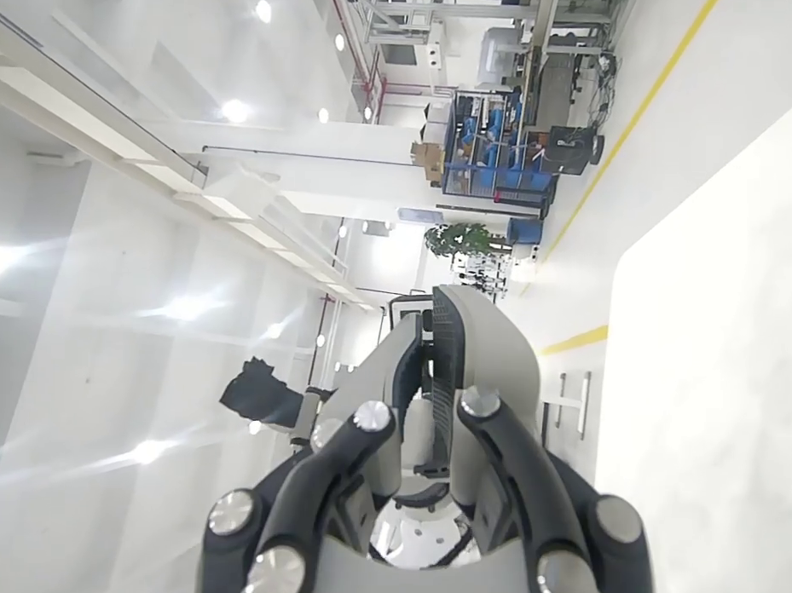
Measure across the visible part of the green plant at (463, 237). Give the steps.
Real size ≈ 105.2 cm
Edge pixels: (425, 242), (491, 235)
Size in the image = √((491 - 425)² + (242 - 235)²) = 66 px
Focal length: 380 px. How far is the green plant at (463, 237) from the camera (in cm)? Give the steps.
Distance from the camera = focal length × real size / size in the image = 380 × 105.2 / 66 = 605.7 cm
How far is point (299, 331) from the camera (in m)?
8.188
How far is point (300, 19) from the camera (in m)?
6.309
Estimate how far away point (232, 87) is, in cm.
543.7
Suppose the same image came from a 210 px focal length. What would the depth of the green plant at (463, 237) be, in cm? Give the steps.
Distance from the camera = focal length × real size / size in the image = 210 × 105.2 / 66 = 334.7 cm
